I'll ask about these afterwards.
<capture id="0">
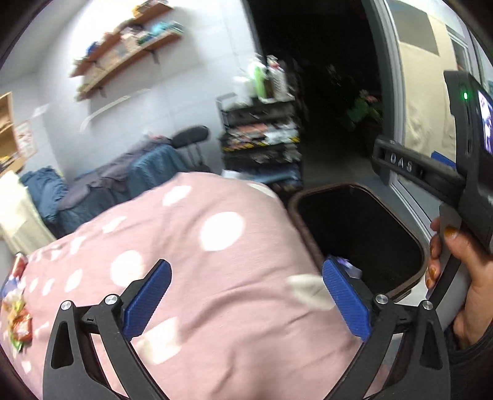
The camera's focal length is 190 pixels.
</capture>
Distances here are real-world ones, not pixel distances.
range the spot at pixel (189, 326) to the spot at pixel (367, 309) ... 17.8 centimetres
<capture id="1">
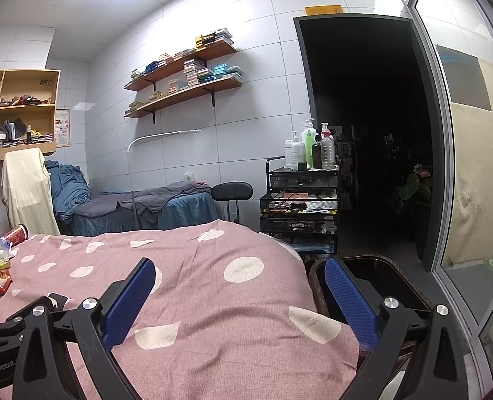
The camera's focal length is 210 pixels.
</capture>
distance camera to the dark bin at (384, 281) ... 40.2 centimetres
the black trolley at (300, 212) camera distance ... 82.3 centimetres
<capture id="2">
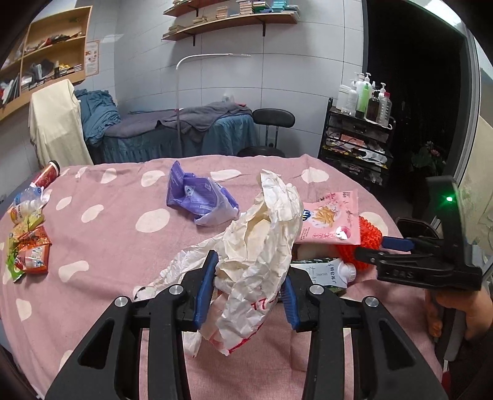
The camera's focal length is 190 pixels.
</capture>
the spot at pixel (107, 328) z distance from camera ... 4.6 centimetres
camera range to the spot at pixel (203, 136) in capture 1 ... 165.2 centimetres
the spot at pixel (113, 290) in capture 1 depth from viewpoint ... 7.7 centimetres
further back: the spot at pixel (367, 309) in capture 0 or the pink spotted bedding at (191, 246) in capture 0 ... The pink spotted bedding at (191, 246) in capture 0
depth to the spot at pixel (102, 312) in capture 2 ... 15.5 centimetres
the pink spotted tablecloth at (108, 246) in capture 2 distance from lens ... 26.2 centimetres
